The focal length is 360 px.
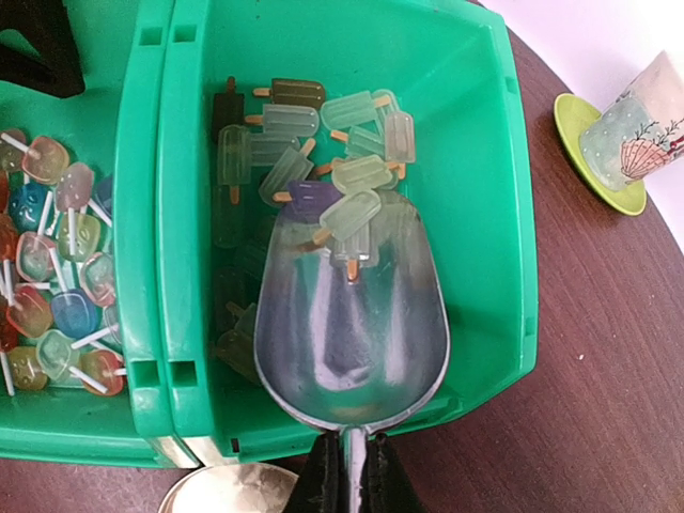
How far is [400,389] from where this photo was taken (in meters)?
0.097

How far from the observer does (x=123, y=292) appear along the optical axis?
0.073m

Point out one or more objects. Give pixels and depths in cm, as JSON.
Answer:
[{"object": "candies", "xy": [358, 172], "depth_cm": 15.9}, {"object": "scoop", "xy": [353, 322], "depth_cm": 11.5}, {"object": "bin", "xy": [485, 128], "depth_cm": 12.7}]

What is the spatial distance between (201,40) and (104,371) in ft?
0.440

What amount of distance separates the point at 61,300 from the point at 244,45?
0.441ft

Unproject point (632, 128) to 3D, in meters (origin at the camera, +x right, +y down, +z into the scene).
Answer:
(0.255, -0.112, 0.242)

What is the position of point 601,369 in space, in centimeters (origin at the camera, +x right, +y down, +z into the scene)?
(19.7, 8.9, 22.5)

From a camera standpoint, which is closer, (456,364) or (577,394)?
(456,364)

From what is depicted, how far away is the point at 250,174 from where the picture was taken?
15.5cm

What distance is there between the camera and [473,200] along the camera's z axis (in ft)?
0.451

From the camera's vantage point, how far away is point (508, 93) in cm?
11.6

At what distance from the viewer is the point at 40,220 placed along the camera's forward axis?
123 mm

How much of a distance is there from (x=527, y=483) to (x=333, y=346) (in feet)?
0.588

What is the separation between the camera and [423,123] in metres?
0.168

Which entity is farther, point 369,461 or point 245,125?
point 245,125

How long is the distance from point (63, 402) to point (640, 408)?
40.1 centimetres

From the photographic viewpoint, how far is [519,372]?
0.114 metres

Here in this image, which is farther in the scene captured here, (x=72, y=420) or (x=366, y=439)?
(x=72, y=420)
